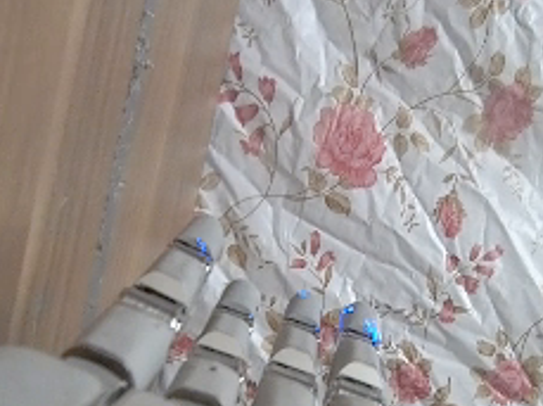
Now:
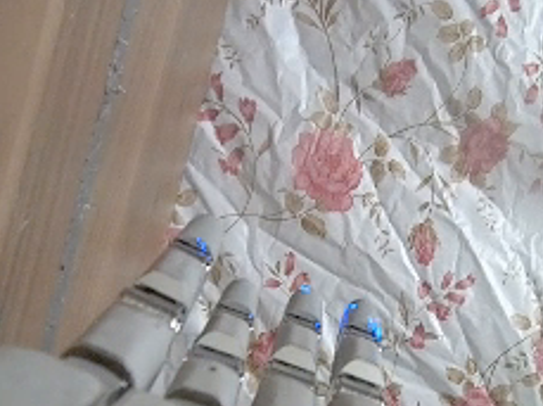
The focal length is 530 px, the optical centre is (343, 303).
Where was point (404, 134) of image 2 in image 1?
[426, 105]
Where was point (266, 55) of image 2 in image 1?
[284, 32]
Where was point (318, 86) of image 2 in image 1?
[337, 60]
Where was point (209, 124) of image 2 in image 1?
[229, 106]
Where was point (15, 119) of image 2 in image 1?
[53, 90]
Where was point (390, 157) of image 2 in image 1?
[412, 130]
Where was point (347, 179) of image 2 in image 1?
[370, 154]
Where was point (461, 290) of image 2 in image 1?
[489, 262]
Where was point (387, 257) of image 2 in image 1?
[413, 232]
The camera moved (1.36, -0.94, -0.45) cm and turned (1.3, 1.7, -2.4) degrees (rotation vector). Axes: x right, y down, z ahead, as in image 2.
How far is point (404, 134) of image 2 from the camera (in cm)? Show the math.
Match in image 1: (426, 105)
Lens distortion: small, but non-square pixels can throw off triangulation
Depth by eye ~ 57.8 cm
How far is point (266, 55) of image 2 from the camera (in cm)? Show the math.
Match in image 1: (284, 32)
Lens distortion: small, but non-square pixels can throw off triangulation
Depth by eye ~ 54.7 cm
